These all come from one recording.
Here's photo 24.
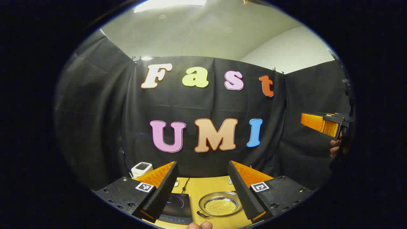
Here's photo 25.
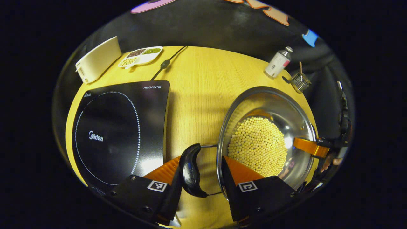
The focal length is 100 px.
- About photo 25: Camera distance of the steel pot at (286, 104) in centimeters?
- 15.6 cm
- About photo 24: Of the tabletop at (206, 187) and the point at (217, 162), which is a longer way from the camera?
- the point at (217, 162)
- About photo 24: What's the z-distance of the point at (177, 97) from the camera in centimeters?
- 75.8 cm
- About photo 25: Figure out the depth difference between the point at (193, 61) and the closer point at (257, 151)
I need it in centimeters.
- 10.4 cm
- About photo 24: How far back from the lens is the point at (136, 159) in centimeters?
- 70.5 cm
